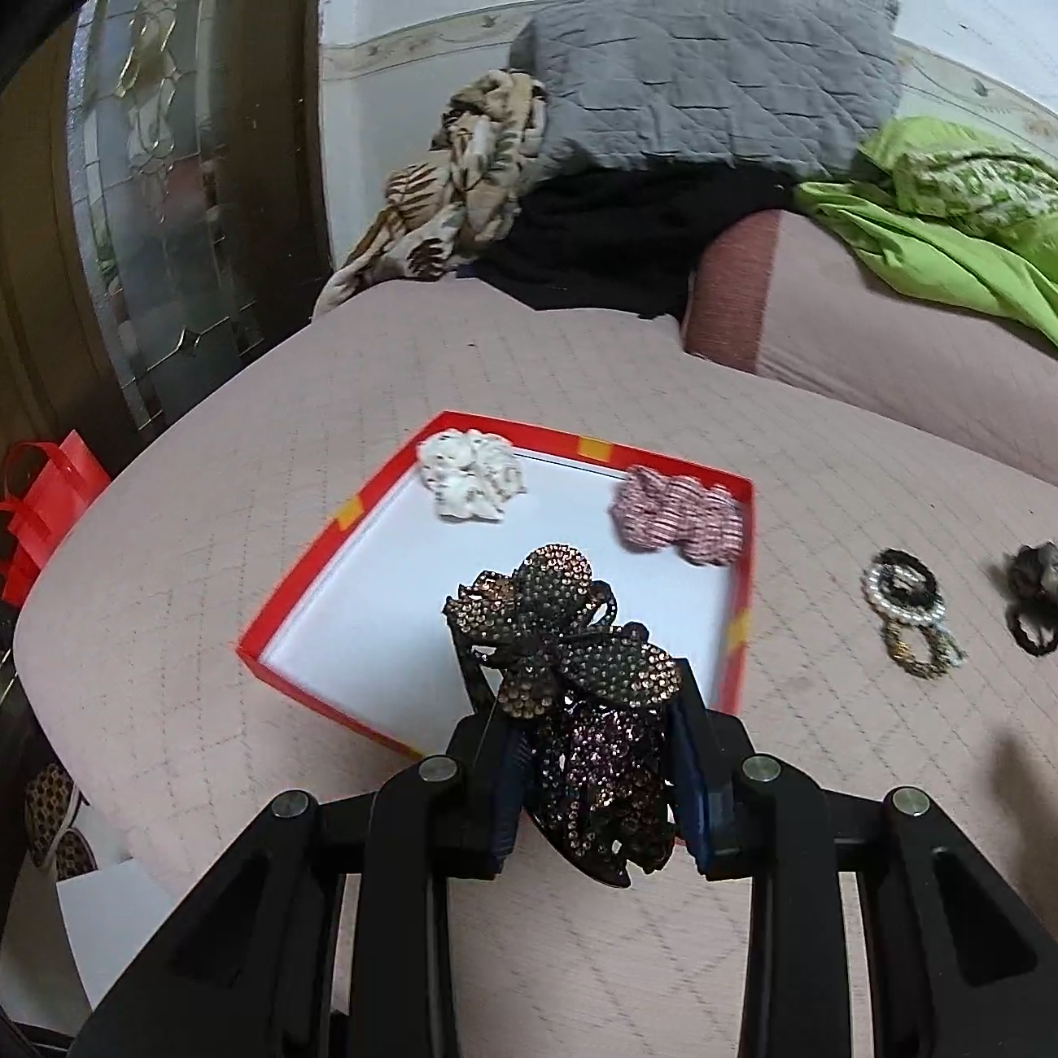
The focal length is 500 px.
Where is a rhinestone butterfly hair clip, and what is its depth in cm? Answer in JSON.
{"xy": [565, 642], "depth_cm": 10.8}
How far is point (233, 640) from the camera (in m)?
0.26
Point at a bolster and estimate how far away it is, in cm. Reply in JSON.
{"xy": [915, 358], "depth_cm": 52.1}
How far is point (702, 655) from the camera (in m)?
0.29
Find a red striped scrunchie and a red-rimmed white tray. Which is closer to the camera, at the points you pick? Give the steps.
Red striped scrunchie: pixel (677, 517), depth ~ 32.7 cm
Red-rimmed white tray: pixel (734, 636), depth ~ 28.2 cm
Comparison: 28.2 < 32.7
Closer: red-rimmed white tray
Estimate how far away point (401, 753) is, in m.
0.22
